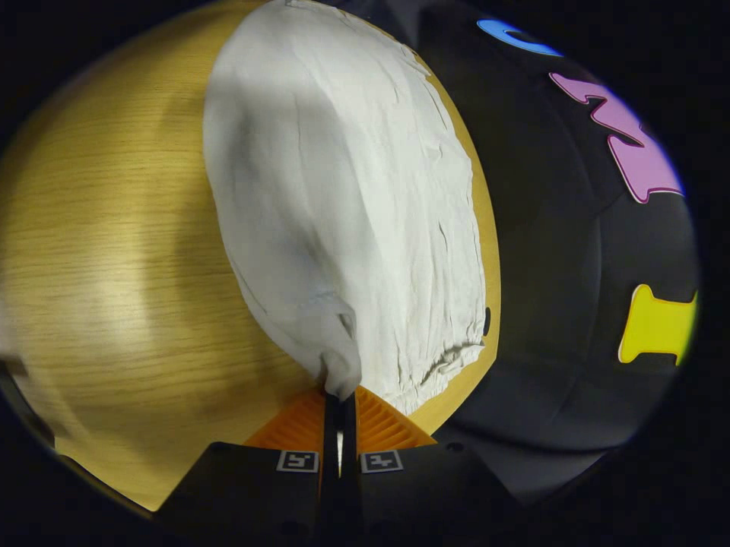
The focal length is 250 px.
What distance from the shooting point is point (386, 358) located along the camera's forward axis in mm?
152

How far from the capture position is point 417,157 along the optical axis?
20.9 centimetres

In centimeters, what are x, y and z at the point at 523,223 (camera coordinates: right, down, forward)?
(31.5, -11.1, 39.6)

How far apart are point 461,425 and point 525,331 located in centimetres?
25.7

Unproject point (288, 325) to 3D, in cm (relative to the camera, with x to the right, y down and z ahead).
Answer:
(-3.5, 2.8, 10.6)

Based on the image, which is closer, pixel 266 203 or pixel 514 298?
pixel 266 203

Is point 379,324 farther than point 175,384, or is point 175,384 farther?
point 379,324

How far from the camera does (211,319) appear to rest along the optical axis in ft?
0.28

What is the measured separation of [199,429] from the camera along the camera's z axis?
0.07 m

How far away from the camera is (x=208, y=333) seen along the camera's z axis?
0.08 m

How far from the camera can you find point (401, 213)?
17.8 cm

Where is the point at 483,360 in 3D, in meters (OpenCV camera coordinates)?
(0.215, 0.171, 0.372)

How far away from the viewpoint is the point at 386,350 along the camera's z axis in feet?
0.50

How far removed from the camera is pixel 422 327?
0.612ft

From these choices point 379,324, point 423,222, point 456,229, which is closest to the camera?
point 379,324

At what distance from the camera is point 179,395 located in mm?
69

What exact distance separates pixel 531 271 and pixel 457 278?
0.865 ft

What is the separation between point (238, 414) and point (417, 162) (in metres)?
0.26

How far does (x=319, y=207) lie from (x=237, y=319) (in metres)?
0.07

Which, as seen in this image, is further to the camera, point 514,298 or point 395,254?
point 514,298

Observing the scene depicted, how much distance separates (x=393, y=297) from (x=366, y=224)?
0.189ft

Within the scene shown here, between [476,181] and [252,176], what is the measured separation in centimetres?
39.3

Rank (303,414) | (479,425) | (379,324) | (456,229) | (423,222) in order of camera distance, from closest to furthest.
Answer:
(303,414), (379,324), (423,222), (456,229), (479,425)
